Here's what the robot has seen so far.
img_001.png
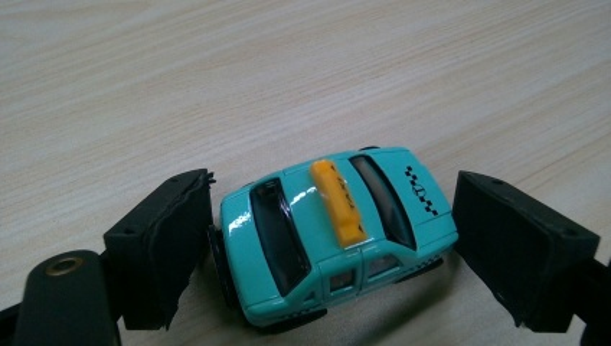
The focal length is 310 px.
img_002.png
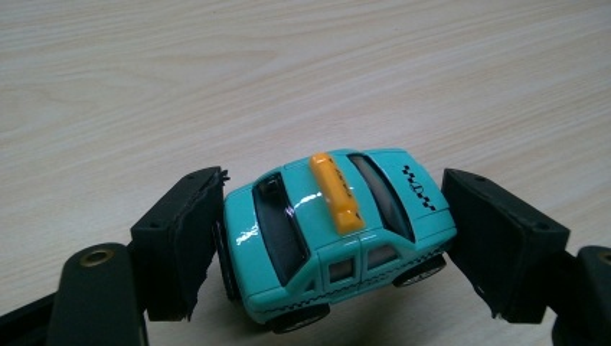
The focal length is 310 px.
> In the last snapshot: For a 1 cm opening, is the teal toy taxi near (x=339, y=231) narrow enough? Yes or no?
No.
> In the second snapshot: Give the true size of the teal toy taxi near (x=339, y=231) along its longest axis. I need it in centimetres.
5.7
